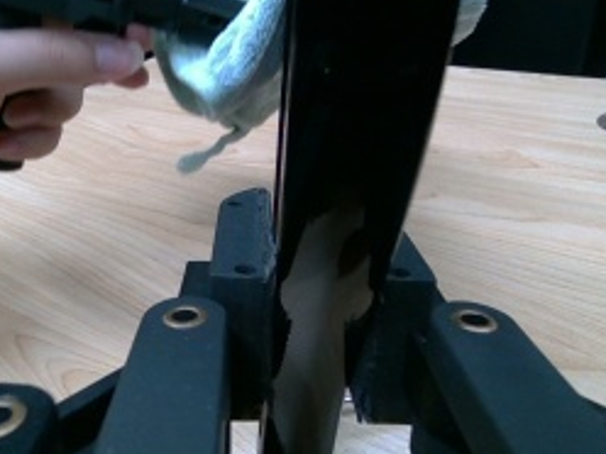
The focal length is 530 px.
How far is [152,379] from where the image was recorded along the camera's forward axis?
0.061 metres

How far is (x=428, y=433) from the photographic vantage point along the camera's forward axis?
7.8 centimetres

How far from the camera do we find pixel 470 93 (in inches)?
18.87

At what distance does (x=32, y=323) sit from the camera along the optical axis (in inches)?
11.01

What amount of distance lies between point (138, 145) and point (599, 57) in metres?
1.534

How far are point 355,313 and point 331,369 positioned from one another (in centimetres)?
1.1

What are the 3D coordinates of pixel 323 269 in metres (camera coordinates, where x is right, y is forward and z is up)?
(0.002, 0.067, -0.005)

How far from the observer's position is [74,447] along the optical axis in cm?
6.4

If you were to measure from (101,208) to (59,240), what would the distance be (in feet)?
0.134

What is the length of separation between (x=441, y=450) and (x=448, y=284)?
21.3 centimetres

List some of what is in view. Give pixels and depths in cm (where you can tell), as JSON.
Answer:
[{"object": "tray", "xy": [350, 111], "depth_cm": 5.5}, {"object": "cloth", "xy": [235, 37]}]

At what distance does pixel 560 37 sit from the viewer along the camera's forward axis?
1.474 metres

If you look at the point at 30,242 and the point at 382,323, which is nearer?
the point at 382,323

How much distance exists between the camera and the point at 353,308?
0.071 metres

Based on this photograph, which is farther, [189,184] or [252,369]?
[189,184]

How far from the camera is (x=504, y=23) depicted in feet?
5.230

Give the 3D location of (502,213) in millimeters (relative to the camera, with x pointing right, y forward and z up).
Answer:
(117, 327, 8)

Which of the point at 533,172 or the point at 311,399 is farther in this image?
the point at 533,172
